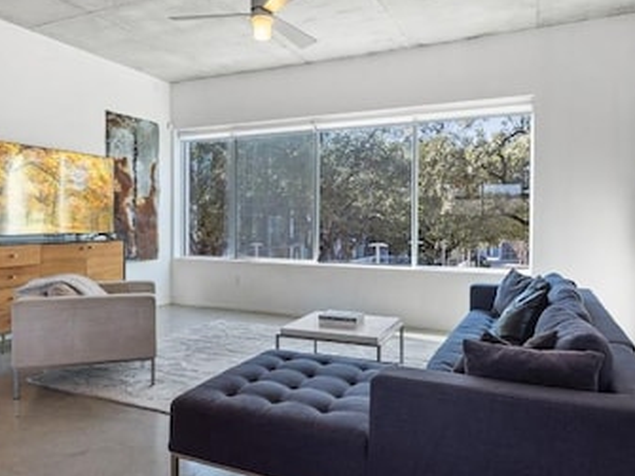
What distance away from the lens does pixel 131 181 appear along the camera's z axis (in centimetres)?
619

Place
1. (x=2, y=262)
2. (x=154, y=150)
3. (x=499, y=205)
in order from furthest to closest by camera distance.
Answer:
(x=154, y=150) > (x=499, y=205) > (x=2, y=262)

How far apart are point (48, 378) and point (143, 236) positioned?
2.89 meters

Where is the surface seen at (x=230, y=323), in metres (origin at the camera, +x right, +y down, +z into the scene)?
(-0.96, 0.93, 5.56)

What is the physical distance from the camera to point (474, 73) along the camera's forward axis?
17.0 feet

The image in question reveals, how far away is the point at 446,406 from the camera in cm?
168

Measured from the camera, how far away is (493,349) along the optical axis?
180cm

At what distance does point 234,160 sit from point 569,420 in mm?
5678

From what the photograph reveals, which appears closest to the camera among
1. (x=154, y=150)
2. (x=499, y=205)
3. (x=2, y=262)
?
(x=2, y=262)

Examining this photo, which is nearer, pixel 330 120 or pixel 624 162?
pixel 624 162

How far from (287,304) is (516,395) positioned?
4.73 metres

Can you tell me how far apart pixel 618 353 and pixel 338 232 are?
412 cm

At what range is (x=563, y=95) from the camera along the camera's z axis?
4880mm

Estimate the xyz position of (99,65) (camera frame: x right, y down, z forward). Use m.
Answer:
(-2.50, -1.98, 5.71)

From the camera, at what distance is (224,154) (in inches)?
265

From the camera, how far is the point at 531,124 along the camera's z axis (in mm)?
5061

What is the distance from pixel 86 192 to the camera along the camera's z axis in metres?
5.21

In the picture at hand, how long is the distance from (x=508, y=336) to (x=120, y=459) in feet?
6.67

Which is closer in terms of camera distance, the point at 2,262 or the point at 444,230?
the point at 2,262

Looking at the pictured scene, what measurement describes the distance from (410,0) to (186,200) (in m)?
4.06

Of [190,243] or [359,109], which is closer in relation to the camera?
[359,109]

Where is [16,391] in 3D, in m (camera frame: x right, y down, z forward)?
(-1.95, 0.99, 3.24)

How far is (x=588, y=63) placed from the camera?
4783mm
